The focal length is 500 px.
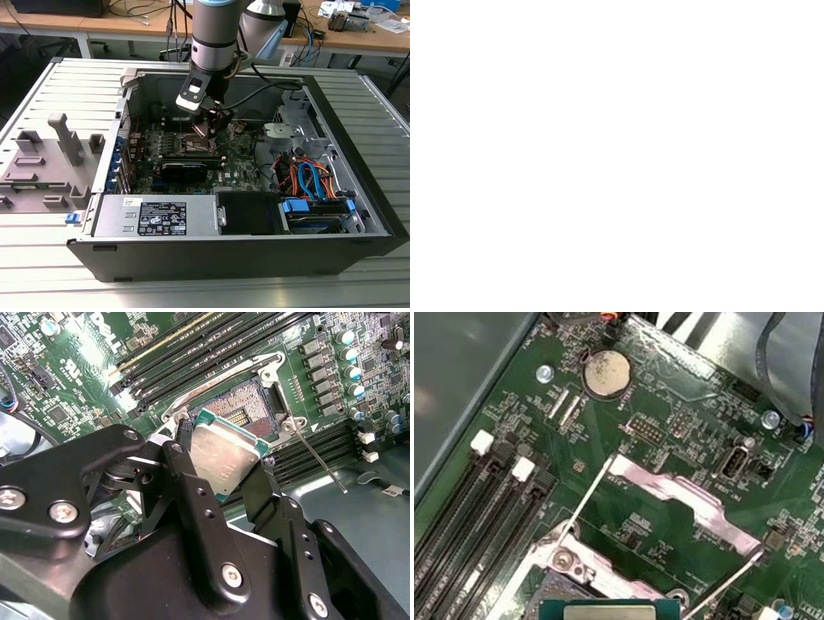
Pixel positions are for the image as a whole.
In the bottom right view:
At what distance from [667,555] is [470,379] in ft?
0.365

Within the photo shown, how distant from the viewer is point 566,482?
21.6cm

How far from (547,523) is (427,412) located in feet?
0.236

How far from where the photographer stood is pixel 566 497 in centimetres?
21.6

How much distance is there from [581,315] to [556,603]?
0.421 ft

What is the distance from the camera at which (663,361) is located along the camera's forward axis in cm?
22.0

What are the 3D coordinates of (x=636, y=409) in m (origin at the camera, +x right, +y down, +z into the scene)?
(0.007, -0.025, 0.219)

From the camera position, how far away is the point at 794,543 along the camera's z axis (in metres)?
0.219

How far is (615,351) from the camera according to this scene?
217mm

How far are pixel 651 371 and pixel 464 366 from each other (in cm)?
8.2

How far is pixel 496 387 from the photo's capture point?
0.216 meters

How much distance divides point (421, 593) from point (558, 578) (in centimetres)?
6.1

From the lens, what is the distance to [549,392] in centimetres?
21.7

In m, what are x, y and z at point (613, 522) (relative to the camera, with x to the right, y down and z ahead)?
(-0.003, 0.024, 0.216)

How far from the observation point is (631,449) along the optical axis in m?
0.218

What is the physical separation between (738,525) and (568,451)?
81 millimetres

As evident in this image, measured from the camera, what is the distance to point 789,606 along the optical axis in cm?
21.3

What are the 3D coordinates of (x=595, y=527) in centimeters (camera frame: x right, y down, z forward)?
(-1.1, 2.7, 21.6)
